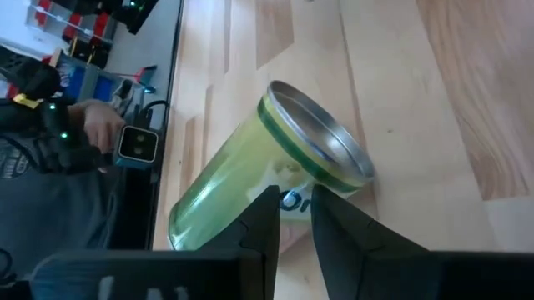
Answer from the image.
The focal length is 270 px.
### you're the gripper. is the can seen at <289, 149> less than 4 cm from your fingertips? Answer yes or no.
Yes

